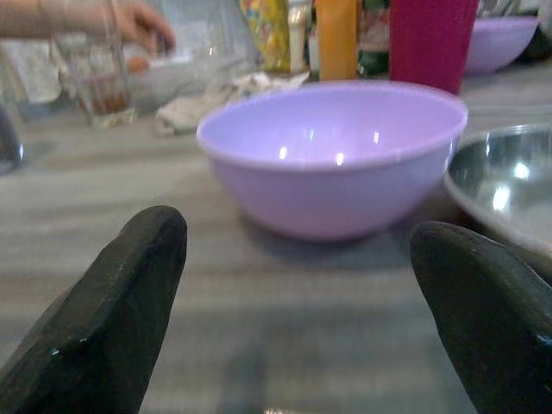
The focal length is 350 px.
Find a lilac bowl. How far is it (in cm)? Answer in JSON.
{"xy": [307, 177], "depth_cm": 13.5}
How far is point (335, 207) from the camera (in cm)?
14.9
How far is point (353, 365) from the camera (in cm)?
12.8
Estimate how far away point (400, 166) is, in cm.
13.6
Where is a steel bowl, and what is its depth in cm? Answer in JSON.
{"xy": [498, 174], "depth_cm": 20.3}
